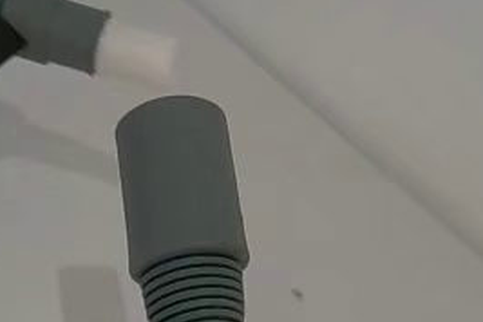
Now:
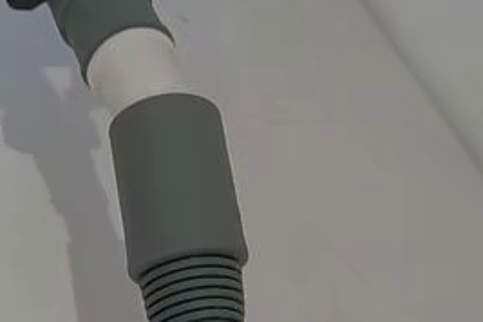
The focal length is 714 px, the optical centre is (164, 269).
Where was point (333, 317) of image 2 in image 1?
hidden
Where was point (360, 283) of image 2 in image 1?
hidden
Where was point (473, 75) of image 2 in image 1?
out of view
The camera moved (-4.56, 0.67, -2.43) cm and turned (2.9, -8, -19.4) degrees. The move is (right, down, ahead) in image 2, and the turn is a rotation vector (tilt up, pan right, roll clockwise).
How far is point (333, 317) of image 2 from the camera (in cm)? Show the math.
Match in image 1: hidden, so can't triangulate
Estimated depth ≈ 33.8 cm
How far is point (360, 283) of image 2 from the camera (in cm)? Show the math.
Match in image 1: hidden, so can't triangulate
Estimated depth ≈ 35.7 cm
